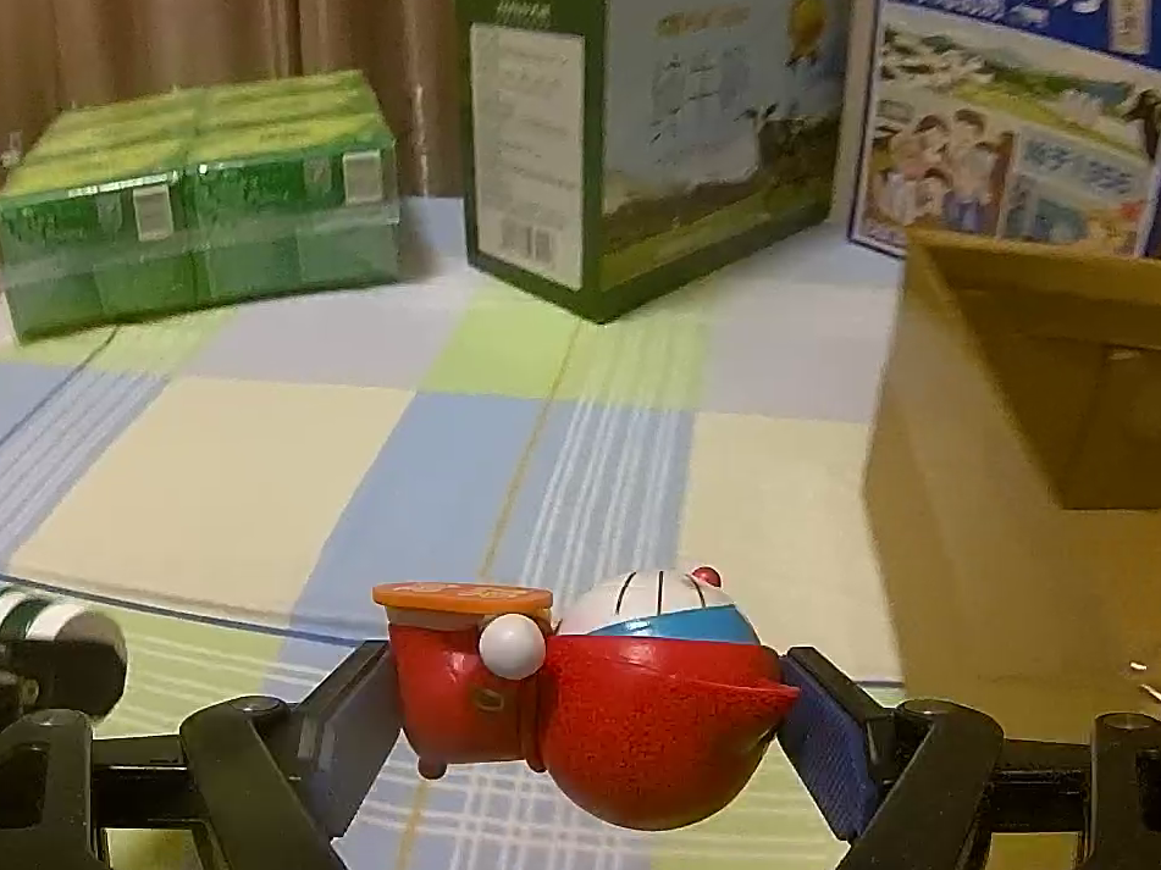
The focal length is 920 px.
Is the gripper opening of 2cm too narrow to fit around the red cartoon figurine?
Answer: yes
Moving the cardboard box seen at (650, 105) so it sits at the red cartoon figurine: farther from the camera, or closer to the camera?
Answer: closer
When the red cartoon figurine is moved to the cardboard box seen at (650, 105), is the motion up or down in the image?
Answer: up
